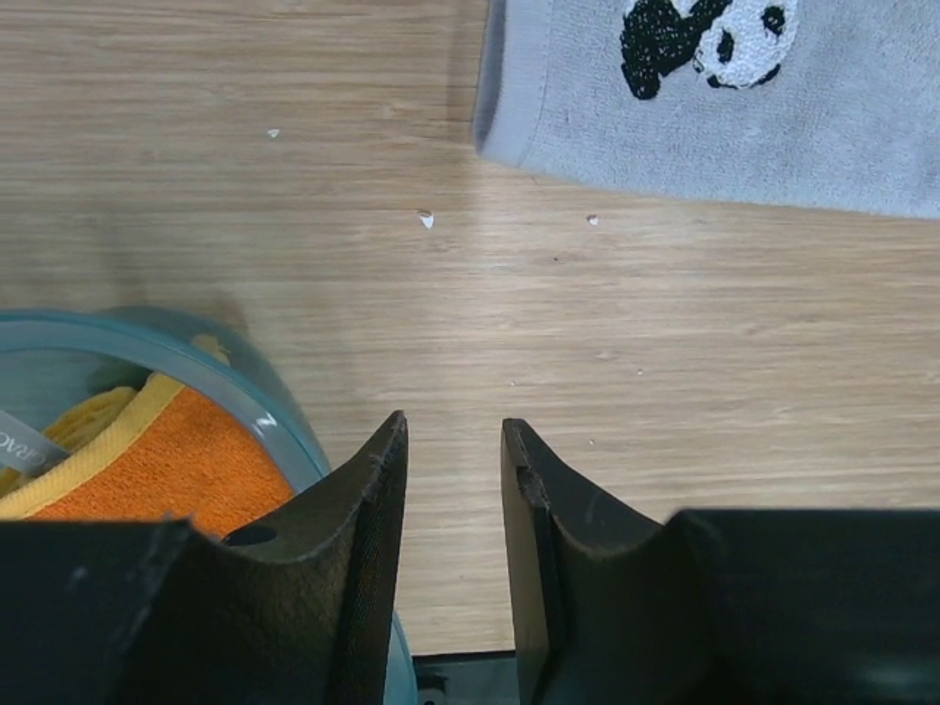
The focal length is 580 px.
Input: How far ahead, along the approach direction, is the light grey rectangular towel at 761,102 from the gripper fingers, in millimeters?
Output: ~124 millimeters
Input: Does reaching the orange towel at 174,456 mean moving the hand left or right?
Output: left
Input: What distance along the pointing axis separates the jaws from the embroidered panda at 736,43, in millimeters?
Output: ~129 millimeters
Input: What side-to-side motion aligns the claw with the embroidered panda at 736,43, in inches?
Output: 3.8 inches to the right
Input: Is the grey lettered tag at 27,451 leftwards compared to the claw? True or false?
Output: true
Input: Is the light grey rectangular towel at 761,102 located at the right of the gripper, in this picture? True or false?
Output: true
